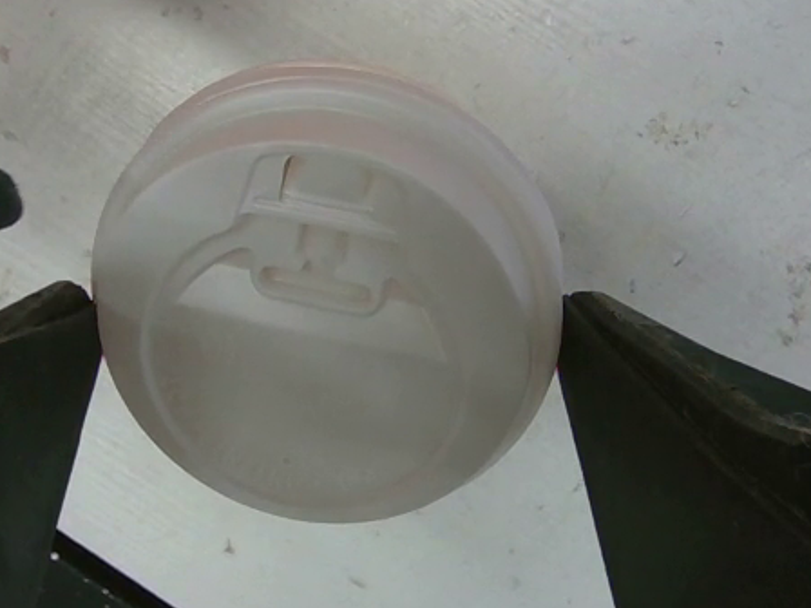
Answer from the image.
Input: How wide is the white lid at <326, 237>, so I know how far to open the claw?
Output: Roughly 8.0 centimeters
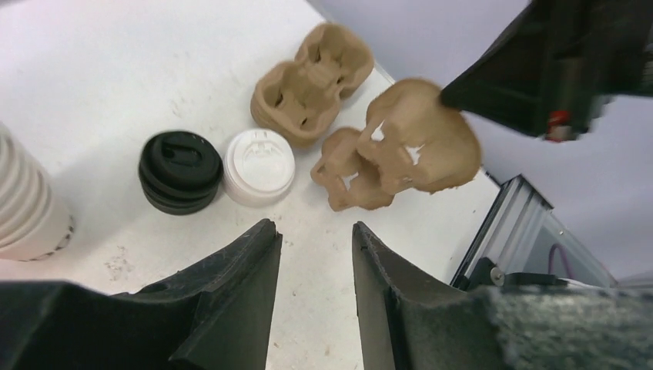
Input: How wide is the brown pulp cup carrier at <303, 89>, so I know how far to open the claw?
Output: Roughly 9.8 centimeters
